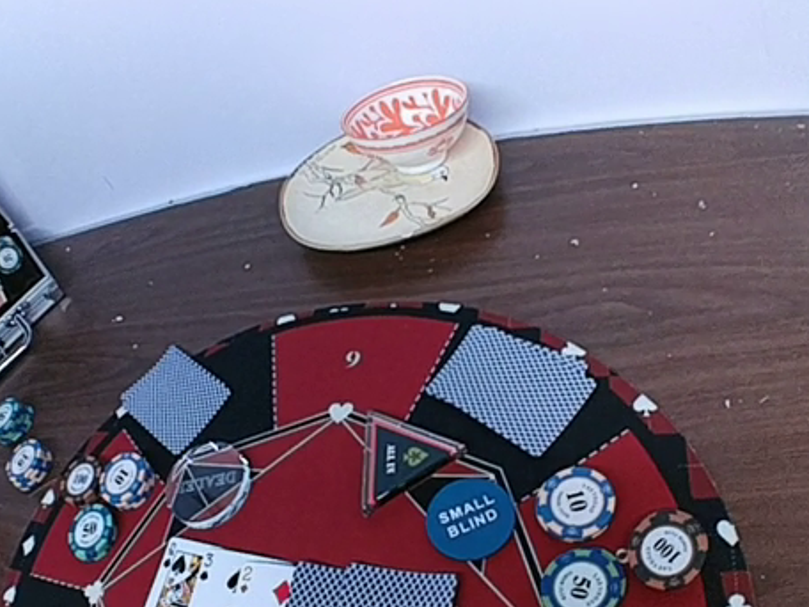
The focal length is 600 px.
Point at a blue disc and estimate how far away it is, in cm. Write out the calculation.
Location: (471, 517)
Edges: (426, 520), (515, 520)
Apparent size = 515 - 426 = 89 px
Physical size ≈ 4.8 cm
Distance from the camera = focal length × physical size / apparent size = 600 × 4.8 / 89 = 32.4 cm
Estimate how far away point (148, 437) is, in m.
0.421
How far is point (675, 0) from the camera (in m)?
0.427
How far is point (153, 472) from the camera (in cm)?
39.7
